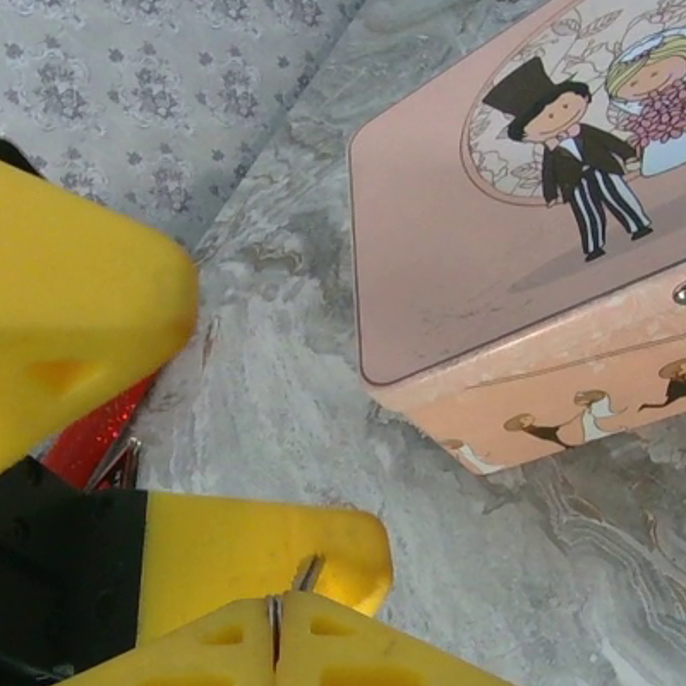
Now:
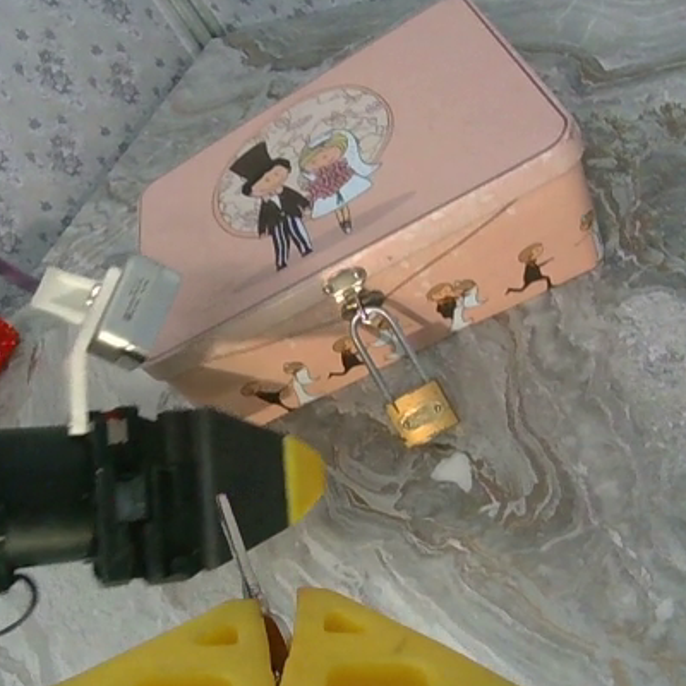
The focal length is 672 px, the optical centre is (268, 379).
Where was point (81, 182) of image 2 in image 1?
[256, 125]
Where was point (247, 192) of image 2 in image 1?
[518, 136]
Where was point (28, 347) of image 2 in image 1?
[202, 324]
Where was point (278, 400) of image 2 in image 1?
[555, 436]
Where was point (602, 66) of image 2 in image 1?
out of view
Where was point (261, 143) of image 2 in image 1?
[533, 60]
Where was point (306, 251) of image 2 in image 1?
[639, 230]
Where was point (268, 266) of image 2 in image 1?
[569, 253]
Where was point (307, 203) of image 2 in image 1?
[631, 150]
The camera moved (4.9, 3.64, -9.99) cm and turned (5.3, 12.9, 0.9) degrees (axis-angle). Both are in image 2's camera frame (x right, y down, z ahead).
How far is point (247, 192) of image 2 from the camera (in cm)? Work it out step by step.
In image 1: (518, 136)
Lens distortion: small
Without the rotation = (518, 136) rotated by (-5.3, -12.9, -0.9) degrees = (349, 213)
Parallax in x = 349 - 247 = 102 px
Pixels from centre = 349 - 268 = 81 px
Depth = (focal length × move right - pixels from centre × move ahead) / parallax = (672 × 4.9 - 81 × (-9.99)) / 102 = (3292.8 - (-809.19)) / 102 = 4101.99 / 102 = 40.2 cm
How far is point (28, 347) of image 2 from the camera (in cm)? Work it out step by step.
In image 1: (202, 324)
Lens distortion: small
Without the rotation = (202, 324) rotated by (-5.3, -12.9, -0.9) degrees = (43, 388)
Parallax in y = 388 - 347 = 41 px
Pixels from centre = 388 - 379 = 9 px
Depth = (focal length × move down - pixels from centre × move ahead) / parallax = (672 × 3.64 - 9 × (-9.99)) / 41 = (2446.08 - (-89.91)) / 41 = 2535.99 / 41 = 61.9 cm
